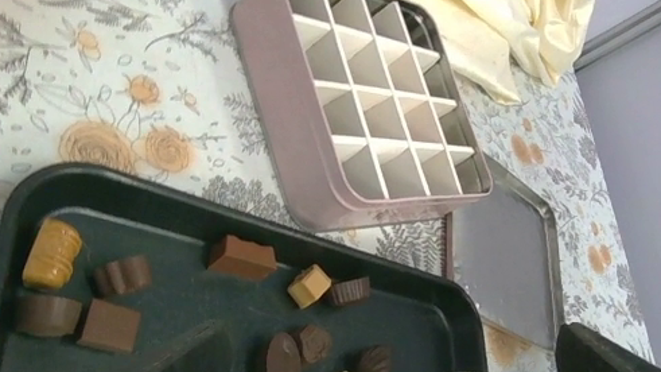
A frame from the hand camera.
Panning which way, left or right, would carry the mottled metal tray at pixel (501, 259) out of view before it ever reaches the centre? left
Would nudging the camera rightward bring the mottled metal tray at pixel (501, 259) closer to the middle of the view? yes
